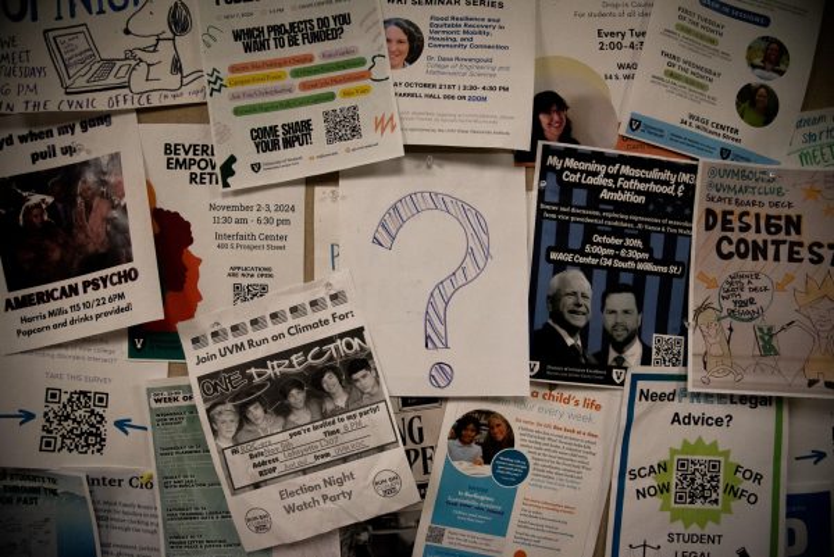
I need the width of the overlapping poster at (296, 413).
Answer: 21.3 centimeters
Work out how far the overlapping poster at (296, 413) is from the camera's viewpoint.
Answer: 108.3 centimeters
